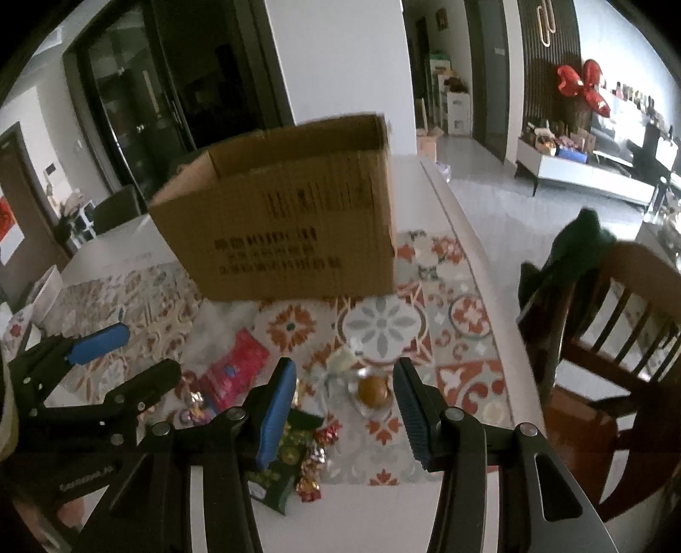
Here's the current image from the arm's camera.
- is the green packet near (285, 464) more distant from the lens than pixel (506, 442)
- Yes
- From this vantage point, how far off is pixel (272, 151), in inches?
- 11.2 in
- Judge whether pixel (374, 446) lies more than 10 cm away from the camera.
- Yes
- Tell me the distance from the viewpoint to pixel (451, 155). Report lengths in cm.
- 223.5 cm
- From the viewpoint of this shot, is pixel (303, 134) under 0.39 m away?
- Yes
